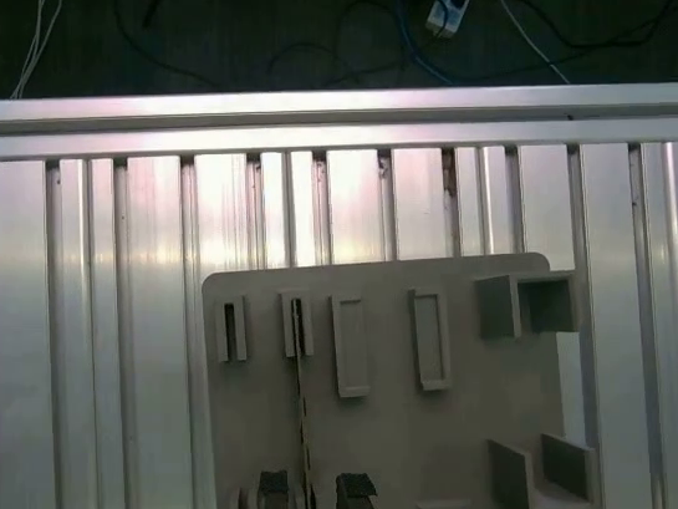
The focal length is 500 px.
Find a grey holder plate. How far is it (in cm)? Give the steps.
Position in the image: (432, 381)
Opposite edges: (212, 436), (560, 410)
Size in the image = sqrt((560 - 212)^2 + (436 - 410)^2) = 349 px
True size ≈ 20.4 cm
Distance = focal length * true size / size in the image = 500 * 20.4 / 349 = 29.2 cm
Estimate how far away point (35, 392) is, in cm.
28.5
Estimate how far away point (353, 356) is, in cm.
27.6
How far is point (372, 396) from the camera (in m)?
0.284
